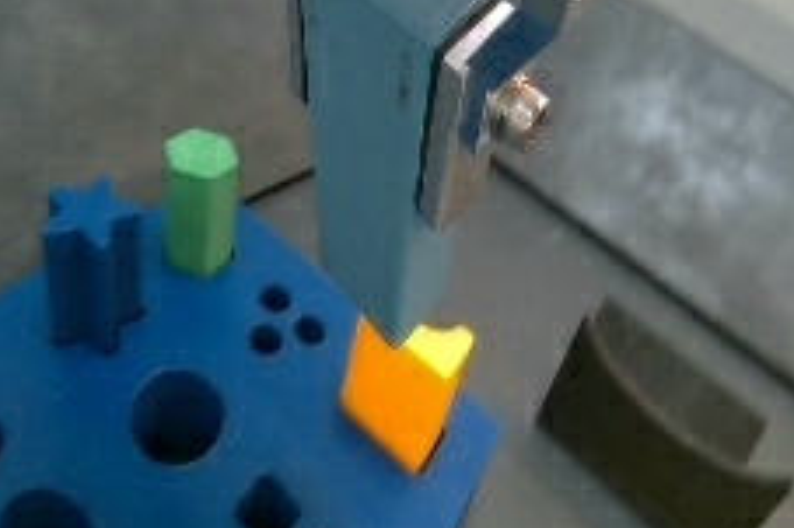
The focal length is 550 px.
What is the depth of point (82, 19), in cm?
37.1
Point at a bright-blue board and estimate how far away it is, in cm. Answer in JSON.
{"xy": [194, 505], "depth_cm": 23.1}
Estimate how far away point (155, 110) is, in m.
0.404
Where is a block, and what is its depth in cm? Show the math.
Pixel: (400, 396)
Opposite edges: (346, 370), (449, 404)
Size in the image = √((449 - 346)² + (404 - 370)²) = 108 px
True size ≈ 5.2 cm
Depth = focal length · true size / size in the image = 550 · 5.2 / 108 = 26.5 cm
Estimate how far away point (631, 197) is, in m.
0.540
